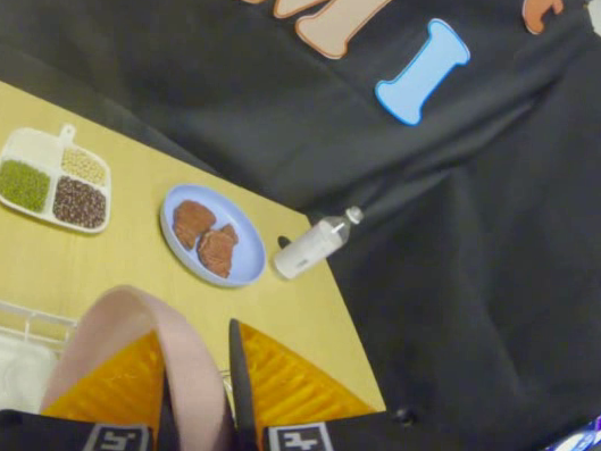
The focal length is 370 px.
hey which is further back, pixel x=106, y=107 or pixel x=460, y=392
My answer is pixel x=460, y=392.
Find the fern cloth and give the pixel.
I can't tell, because I don't see any fern cloth.
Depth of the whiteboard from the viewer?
I don't see any whiteboard in this image.
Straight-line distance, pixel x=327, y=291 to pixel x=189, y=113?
Somewhere around 54.6 centimeters.
